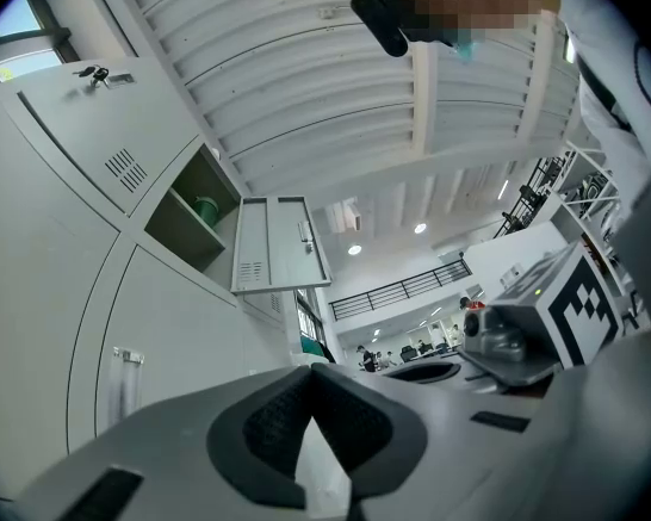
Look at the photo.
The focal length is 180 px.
Q: Of the spot at x=274, y=314 and the spot at x=352, y=302, which is a longer way from the camera?
A: spot at x=352, y=302
Q: How much extra distance from the camera does the spot at x=366, y=130 have compared with the spot at x=254, y=240 (metres)? Digits only.
A: 0.94
Q: What's the camera depth reading for the spot at x=235, y=376 (metres)? Digits only.
A: 0.30
Q: How far off is the spot at x=376, y=309 from whoever took this picture (metres)? Digits only.
A: 6.49
Q: Distance of the spot at x=466, y=212 from the lens (metres)? Digits only.
A: 6.10
Q: I need the actual distance from the spot at x=366, y=130 to the spot at x=274, y=314, not the on-screen one. Measure in metres. Digits only.
A: 1.74
